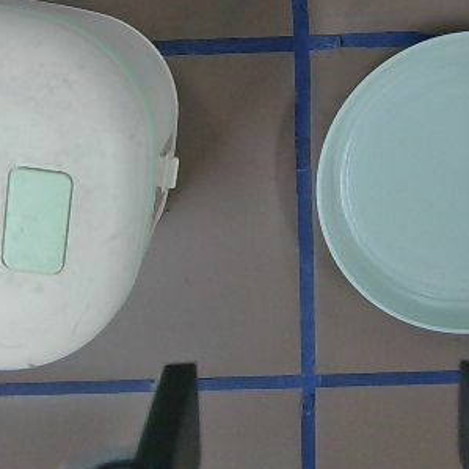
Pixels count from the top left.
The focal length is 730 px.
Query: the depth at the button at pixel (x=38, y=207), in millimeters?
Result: 301 millimeters.
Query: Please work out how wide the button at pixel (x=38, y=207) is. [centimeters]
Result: 2.6 centimeters.
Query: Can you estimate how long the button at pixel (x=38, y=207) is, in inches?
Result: 1.8 inches.
